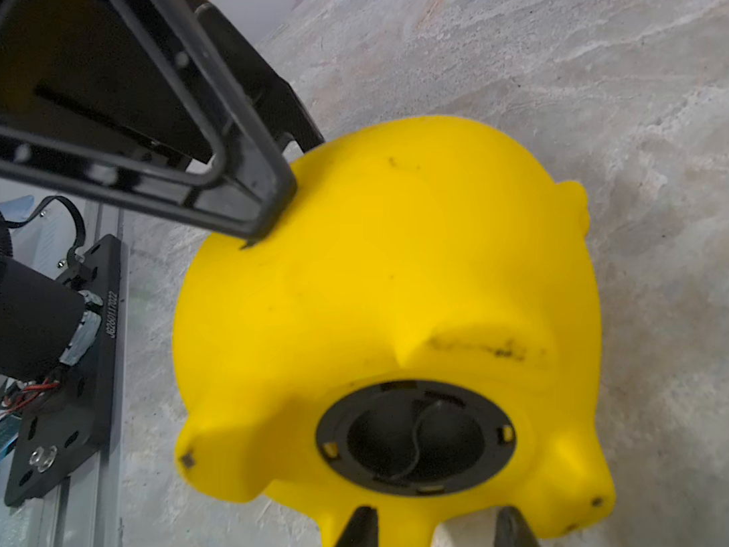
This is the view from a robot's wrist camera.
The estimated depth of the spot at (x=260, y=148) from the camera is 9.5 centimetres.
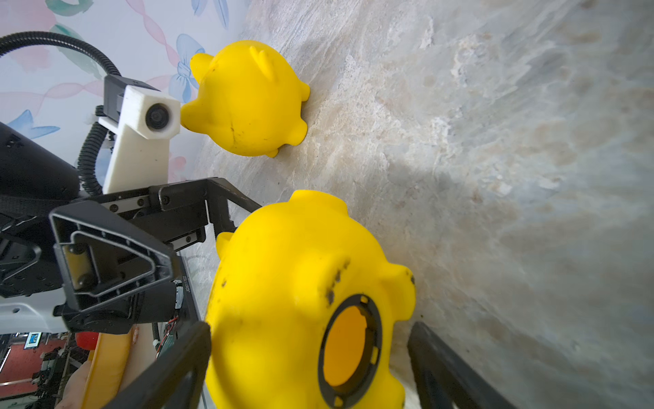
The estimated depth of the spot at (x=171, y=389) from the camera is 6.9 centimetres.
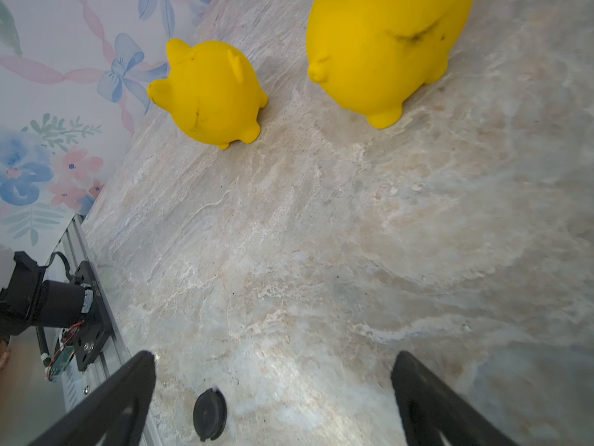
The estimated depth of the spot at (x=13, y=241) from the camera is 51.1 centimetres.
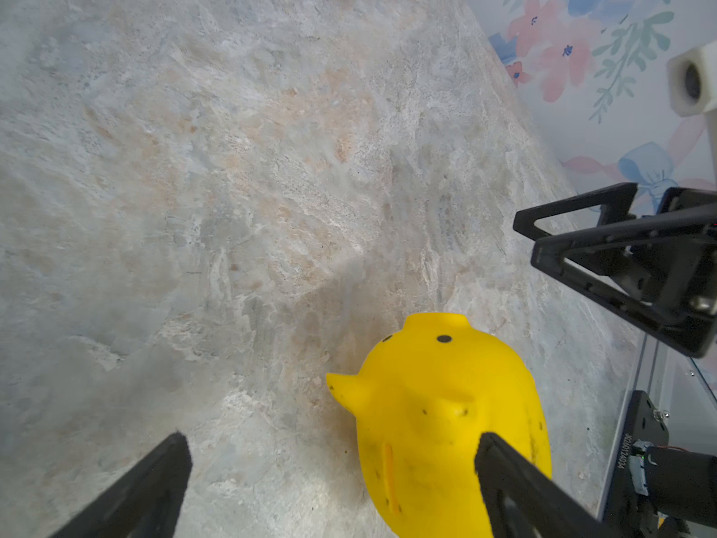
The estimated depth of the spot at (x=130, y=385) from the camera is 14.4 centimetres.
